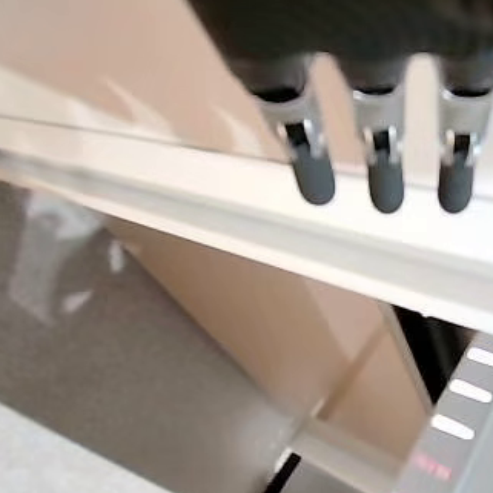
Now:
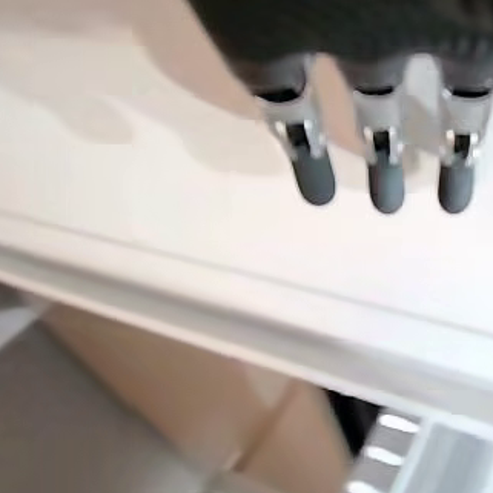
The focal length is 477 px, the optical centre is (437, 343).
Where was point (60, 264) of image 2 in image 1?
[142, 183]
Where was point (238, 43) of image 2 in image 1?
on the gripper
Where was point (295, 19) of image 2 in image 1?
on the gripper
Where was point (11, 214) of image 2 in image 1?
[91, 126]
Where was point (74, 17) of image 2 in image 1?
out of view
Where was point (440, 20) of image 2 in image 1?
on the gripper
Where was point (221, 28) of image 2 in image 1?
on the gripper
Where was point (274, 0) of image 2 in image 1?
on the gripper
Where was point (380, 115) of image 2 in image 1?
on the gripper
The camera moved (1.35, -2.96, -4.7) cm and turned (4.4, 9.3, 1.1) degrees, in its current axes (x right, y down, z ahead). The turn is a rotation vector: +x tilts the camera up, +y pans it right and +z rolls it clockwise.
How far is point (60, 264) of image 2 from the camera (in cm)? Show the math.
Match in image 1: (142, 183)
Lens distortion: small
With the camera's turn undone = (142, 183) rotated by (-4.4, -9.3, -1.1) degrees = (28, 213)
Parallax in y = 213 - 264 = -51 px
Pixels from centre = 213 - 343 = -130 px
Depth = (focal length * move down - pixels from centre * move ahead) / parallax = (477 * (-2.96) - (-130) * (-4.7)) / (-51) = (-1411.92 - 611) / (-51) = -2022.92 / (-51) = 39.7 cm
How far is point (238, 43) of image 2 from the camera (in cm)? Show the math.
Match in image 1: it moves with the camera, so can't triangulate
Depth by eye: about 7.6 cm
